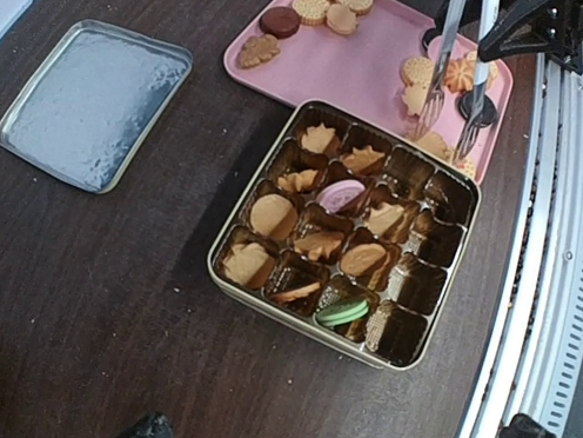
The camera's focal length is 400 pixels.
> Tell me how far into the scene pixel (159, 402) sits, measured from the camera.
roughly 30.6 centimeters
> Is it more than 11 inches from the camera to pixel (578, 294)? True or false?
true
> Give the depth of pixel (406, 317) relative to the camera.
roughly 30.4 centimeters
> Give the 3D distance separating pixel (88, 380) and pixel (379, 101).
roughly 39.9 centimeters
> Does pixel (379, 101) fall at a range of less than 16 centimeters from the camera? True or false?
false
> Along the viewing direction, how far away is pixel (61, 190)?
roughly 35.9 centimeters
